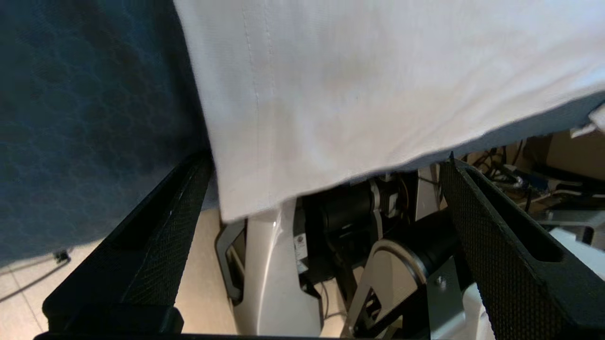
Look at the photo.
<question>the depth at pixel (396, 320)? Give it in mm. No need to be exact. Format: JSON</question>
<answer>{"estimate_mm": 310}</answer>
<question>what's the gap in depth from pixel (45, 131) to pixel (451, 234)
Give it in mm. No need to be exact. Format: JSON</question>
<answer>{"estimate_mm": 336}</answer>
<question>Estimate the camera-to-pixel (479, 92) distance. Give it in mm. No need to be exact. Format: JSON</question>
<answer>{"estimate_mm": 185}</answer>
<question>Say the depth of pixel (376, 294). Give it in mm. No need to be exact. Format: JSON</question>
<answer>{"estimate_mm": 501}</answer>
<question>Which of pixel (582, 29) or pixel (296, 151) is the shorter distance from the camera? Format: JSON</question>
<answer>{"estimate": "pixel (296, 151)"}</answer>
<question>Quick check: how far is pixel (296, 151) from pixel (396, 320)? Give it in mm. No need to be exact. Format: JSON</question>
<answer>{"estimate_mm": 249}</answer>
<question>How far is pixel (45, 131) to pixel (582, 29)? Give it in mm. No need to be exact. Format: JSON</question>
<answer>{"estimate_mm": 293}</answer>
